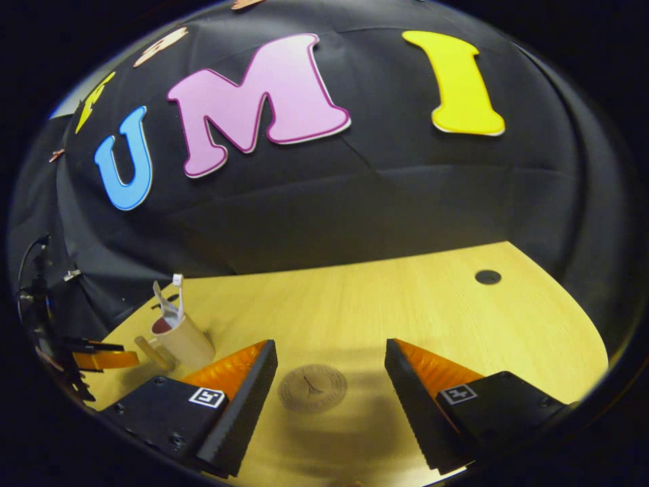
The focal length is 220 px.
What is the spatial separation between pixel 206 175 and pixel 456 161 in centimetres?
50.9

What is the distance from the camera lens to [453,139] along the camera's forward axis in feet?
0.999

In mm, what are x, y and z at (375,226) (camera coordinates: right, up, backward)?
(104, 40, -433)

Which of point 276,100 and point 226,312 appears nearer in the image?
point 276,100

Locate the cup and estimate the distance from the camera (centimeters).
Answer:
(182, 338), 24.8 centimeters

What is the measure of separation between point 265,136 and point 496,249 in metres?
0.556

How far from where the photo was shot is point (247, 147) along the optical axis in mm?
363

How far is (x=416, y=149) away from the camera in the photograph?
0.331 m

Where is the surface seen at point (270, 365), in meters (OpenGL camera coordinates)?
(-0.036, -0.093, -0.122)

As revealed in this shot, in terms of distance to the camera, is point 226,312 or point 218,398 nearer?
point 218,398

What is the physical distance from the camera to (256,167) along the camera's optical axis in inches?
15.26

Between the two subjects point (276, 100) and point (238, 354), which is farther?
point (276, 100)

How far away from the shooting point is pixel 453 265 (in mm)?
383

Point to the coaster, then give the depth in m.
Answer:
[312, 388], 0.210 m

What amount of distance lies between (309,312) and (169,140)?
528 mm

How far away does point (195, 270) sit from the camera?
600mm

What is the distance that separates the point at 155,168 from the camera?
389 millimetres

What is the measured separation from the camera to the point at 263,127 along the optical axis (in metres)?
0.339

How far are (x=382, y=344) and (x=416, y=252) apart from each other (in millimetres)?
268
